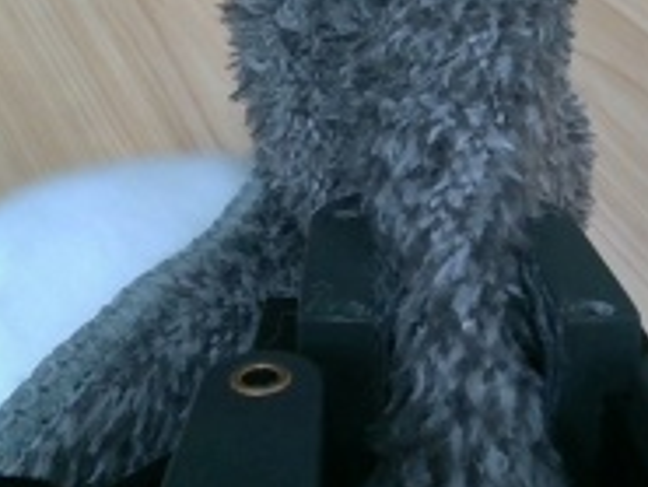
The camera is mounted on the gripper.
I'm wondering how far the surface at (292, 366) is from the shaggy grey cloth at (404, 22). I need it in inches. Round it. They're about 2 in apart.
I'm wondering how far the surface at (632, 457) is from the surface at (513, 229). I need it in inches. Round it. They're about 1 in apart.
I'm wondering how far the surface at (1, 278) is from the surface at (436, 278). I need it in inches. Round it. They're about 3 in apart.
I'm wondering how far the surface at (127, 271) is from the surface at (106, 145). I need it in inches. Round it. They're about 6 in apart.
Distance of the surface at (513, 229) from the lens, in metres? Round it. 0.09 m.
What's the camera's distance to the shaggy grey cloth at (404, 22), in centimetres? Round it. The camera is 11 cm from the shaggy grey cloth at (404, 22).
